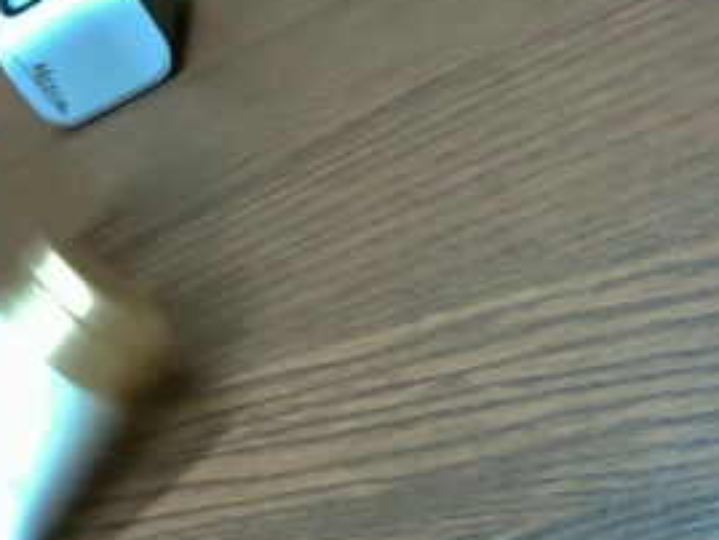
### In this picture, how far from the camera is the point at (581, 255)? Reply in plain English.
The z-distance from the camera to the point at (581, 255) is 252 millimeters.

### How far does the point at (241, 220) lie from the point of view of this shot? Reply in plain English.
Looking through the camera, the point at (241, 220) is about 348 millimeters away.

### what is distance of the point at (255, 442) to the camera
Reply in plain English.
The depth of the point at (255, 442) is 269 millimeters.

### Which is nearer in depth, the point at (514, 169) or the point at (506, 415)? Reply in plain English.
Between the point at (514, 169) and the point at (506, 415), the one that comes first in depth is the point at (506, 415).

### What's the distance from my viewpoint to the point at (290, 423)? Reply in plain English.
The point at (290, 423) sits 267 millimeters from the camera.

